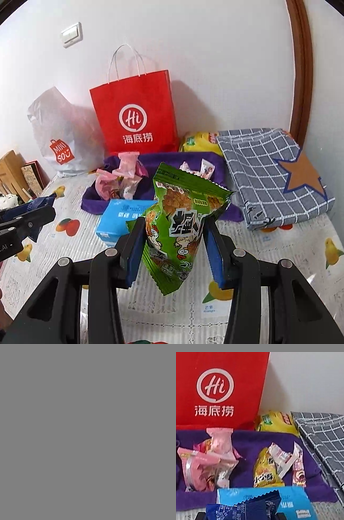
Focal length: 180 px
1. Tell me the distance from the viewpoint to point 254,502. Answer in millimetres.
108
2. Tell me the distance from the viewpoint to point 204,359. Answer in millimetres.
359
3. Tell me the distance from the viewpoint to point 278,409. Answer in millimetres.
623
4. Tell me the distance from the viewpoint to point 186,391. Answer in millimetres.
387
